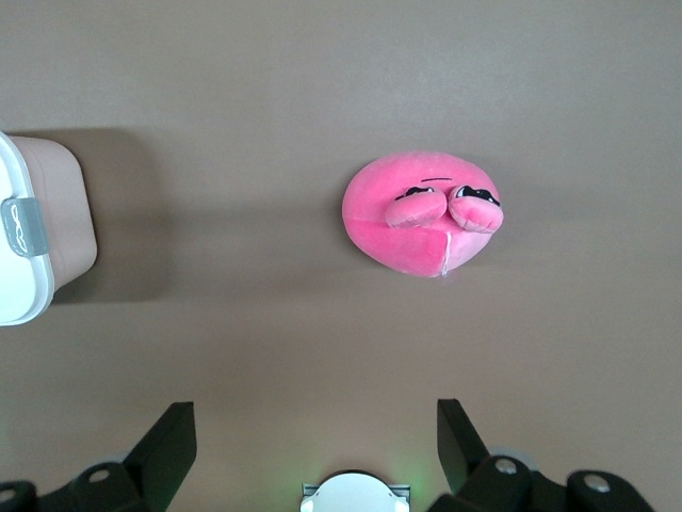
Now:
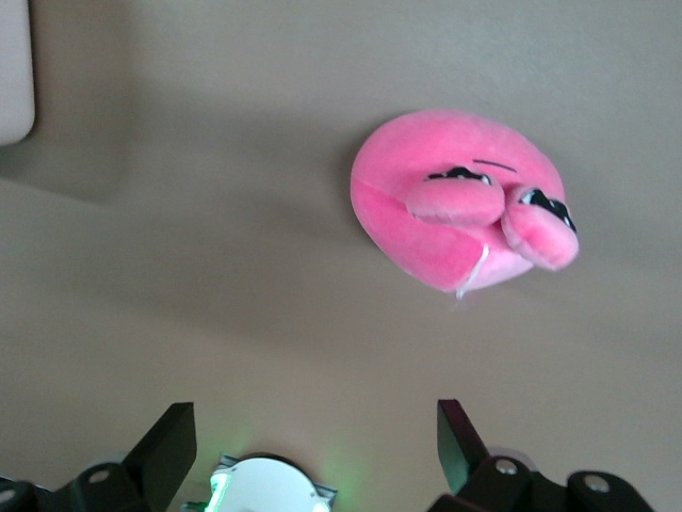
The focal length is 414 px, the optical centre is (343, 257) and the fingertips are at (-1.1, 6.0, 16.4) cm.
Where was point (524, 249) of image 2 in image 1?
[469, 224]
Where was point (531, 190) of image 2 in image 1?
[462, 187]
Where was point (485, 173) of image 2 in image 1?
[430, 186]
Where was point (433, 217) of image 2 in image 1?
[405, 222]
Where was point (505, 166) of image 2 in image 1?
[443, 178]
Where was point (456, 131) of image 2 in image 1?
[404, 165]
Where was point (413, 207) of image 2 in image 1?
[391, 221]
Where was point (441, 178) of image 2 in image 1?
[403, 197]
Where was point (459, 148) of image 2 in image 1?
[410, 176]
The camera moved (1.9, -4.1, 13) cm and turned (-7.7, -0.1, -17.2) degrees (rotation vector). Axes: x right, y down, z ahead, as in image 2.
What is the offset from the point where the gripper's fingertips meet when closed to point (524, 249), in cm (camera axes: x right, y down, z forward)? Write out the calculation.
In image 1: (469, 224)
Lens distortion: small
With the camera's turn undone = (469, 224) rotated by (7.7, 0.1, 17.2) degrees = (484, 208)
Shift in y = 208 - 249 = -41 px
Pixels from centre = 208 - 257 = -49 px
Depth = (focal length × move down - pixels from centre × move ahead) / shift = (414 × (-4.1) - (-49) × 13) / (-41) = (-1697.4 - (-637)) / (-41) = -1060.4 / (-41) = 25.9 cm
Right of the camera = (x - centre x) × depth / focal length = (524 - 343) × 25.9 / 414 = 11.3 cm
Down from the camera = (y - centre y) × depth / focal length = (249 - 257) × 25.9 / 414 = -0.5 cm
Offset = (right, down, depth) - fingertips = (11.3, -0.5, 25.9) - (-1.1, 6.0, 16.4) = (12.4, -6.5, 9.5) cm
If I closed now, would that point be between the fingertips? no
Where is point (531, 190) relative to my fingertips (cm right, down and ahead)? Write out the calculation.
In image 1: (462, 187)
Lens distortion: small
With the camera's turn undone = (462, 187) rotated by (7.7, 0.1, 17.2) degrees = (490, 169)
Shift in x = 490 - 531 = -41 px
Pixels from centre = 490 - 343 = 147 px
Depth = (focal length × move right - pixels from centre × move ahead) / shift = (414 × 1.9 - 147 × 13) / (-41) = (786.6 - 1911) / (-41) = -1124.4 / (-41) = 27.4 cm
Right of the camera = (x - centre x) × depth / focal length = (531 - 343) × 27.4 / 414 = 12.4 cm
Down from the camera = (y - centre y) × depth / focal length = (190 - 257) × 27.4 / 414 = -4.4 cm
Offset = (right, down, depth) - fingertips = (12.4, -4.4, 27.4) - (-1.1, 6.0, 16.4) = (13.5, -10.4, 11.0) cm
If I closed now, would that point be between the fingertips? no
